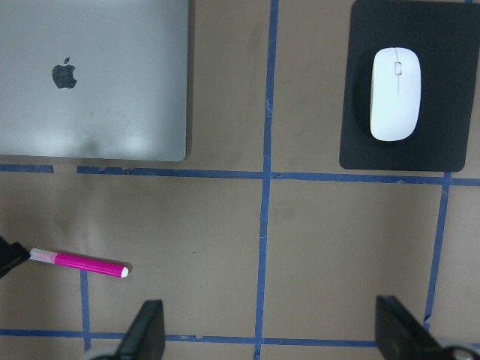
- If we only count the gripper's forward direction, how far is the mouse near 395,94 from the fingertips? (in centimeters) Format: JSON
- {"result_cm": 27.4}
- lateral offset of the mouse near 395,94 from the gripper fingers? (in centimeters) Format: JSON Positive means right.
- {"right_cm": 17.2}
